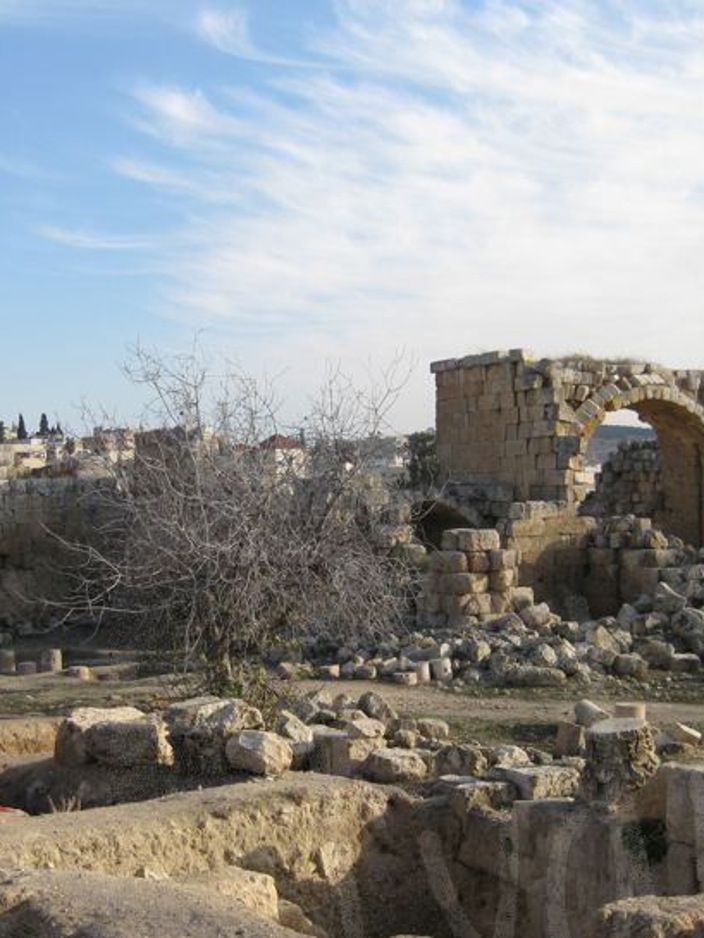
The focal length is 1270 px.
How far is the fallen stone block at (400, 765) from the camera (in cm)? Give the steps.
Endpoints: (362, 768), (428, 768)
True size ~ 37.8 cm
Apparent size = 428 - 362 = 66 px
Depth = focal length * true size / apparent size = 1270 * 37.8 / 66 = 727.4 cm
